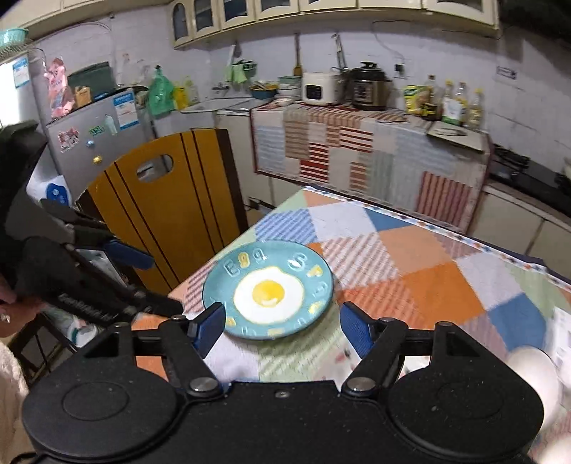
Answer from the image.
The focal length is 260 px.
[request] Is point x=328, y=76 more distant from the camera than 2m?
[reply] no
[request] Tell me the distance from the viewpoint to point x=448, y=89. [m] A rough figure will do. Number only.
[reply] 1.0
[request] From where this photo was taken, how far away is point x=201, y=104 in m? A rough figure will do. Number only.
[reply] 2.0
